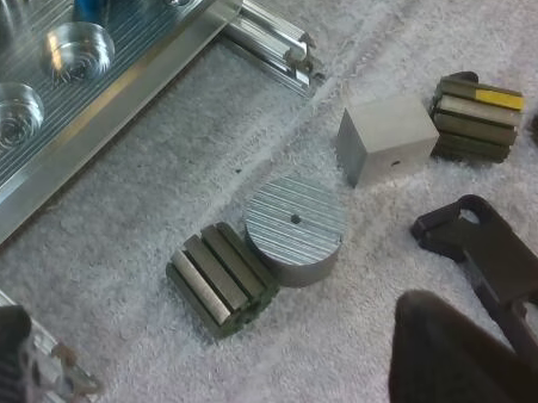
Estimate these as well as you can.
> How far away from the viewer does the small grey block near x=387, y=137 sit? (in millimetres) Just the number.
361
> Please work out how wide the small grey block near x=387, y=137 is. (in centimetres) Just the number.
5.1
